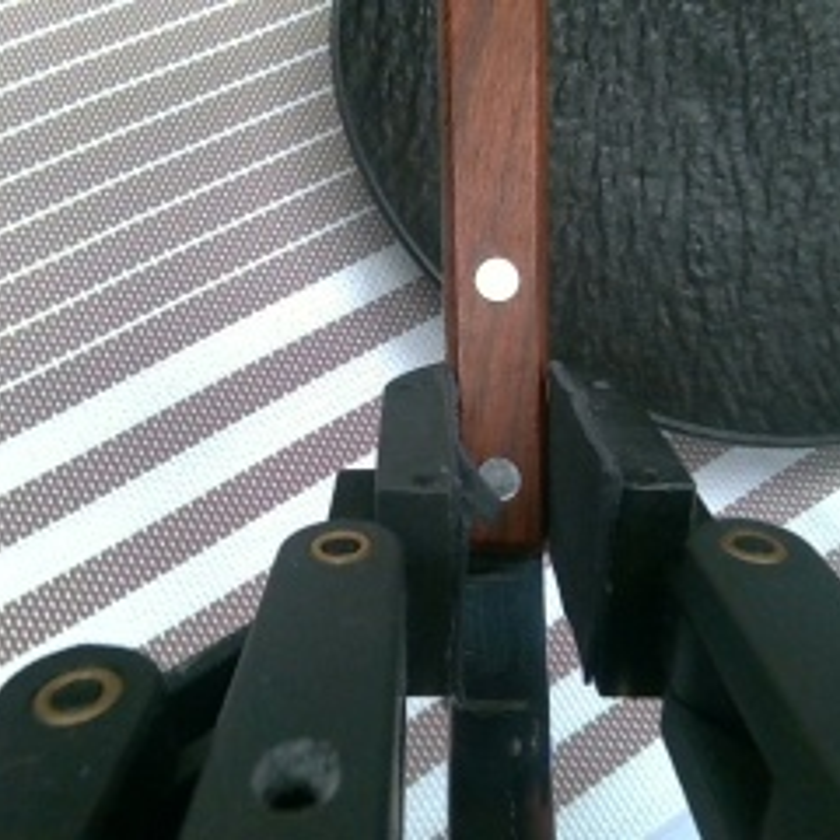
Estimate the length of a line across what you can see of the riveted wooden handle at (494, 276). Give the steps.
Physical size ~ 1.3 cm
Edge pixels: (446, 276), (547, 276)
Apparent size = 547 - 446 = 101 px
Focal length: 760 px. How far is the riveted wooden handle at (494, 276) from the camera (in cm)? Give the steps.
Distance from the camera = focal length * physical size / apparent size = 760 * 1.3 / 101 = 9.8 cm
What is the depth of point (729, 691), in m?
0.063
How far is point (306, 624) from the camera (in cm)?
6.2
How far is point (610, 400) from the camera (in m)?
0.090
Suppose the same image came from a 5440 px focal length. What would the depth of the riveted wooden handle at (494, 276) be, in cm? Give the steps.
Distance from the camera = focal length * physical size / apparent size = 5440 * 1.3 / 101 = 70.0 cm
